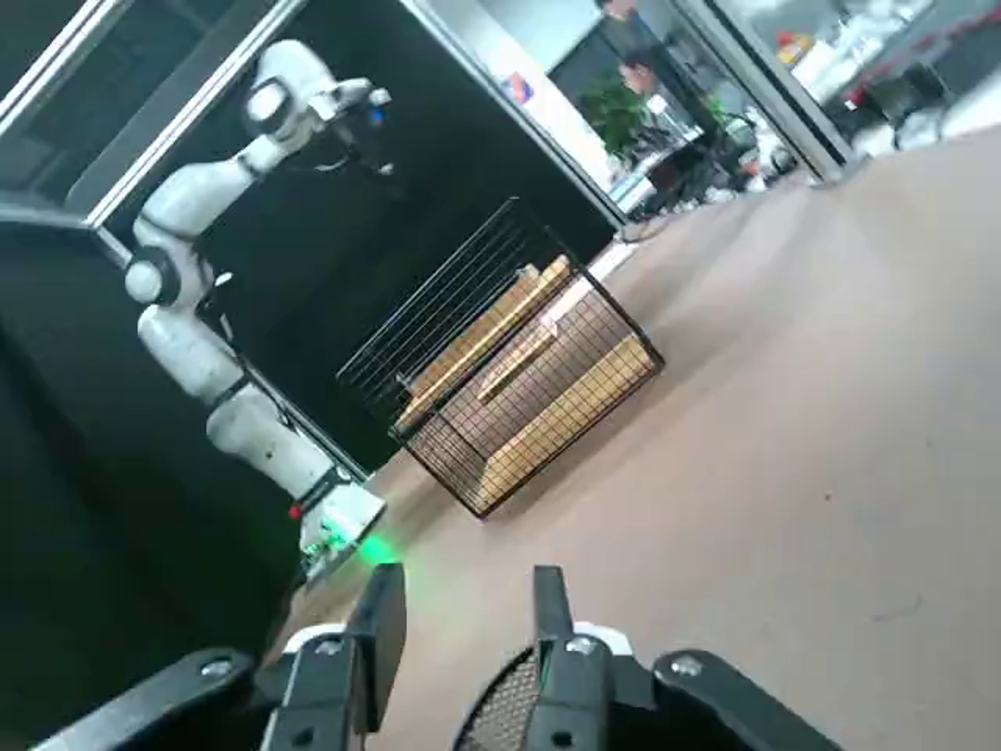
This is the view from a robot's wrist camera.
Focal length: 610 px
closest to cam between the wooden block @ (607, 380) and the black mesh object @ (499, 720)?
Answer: The black mesh object
